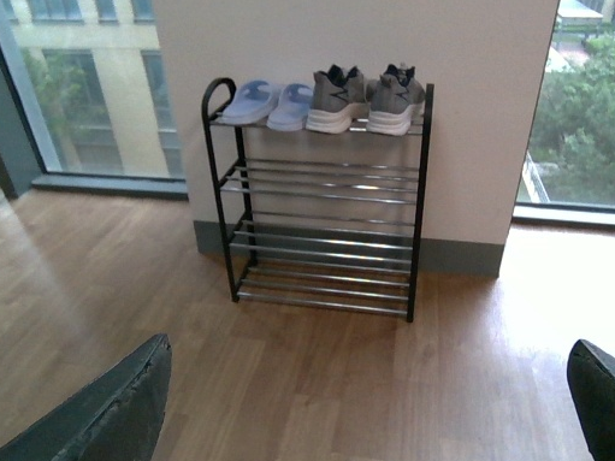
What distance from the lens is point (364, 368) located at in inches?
43.52

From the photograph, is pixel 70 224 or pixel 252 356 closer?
pixel 252 356

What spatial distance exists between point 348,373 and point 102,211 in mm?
1190

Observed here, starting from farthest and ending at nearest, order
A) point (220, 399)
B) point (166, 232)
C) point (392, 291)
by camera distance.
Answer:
point (166, 232) > point (392, 291) > point (220, 399)

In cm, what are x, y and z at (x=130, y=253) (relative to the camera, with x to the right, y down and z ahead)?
(-56.8, 7.5, 157.0)

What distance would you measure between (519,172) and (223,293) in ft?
2.80

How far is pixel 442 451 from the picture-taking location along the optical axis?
3.018ft

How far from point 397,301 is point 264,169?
51.0 centimetres

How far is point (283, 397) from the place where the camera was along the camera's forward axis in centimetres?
105.2

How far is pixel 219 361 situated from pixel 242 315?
159 mm

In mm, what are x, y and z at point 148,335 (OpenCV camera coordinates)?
(-409, 271, 1248)

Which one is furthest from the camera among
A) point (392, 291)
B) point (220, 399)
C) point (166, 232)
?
point (166, 232)

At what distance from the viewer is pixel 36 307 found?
1.36m

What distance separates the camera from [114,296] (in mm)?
1384

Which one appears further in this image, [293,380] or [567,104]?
[567,104]

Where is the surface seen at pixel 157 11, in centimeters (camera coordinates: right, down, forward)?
(-35.5, -51.8, 116.0)

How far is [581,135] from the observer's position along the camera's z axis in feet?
4.73

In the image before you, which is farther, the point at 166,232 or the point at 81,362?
the point at 166,232

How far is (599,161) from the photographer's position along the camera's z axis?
4.809 ft

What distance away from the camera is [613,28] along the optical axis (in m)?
1.27

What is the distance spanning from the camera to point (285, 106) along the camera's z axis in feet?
3.49

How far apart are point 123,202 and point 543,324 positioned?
4.964ft

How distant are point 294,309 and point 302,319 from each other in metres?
0.04
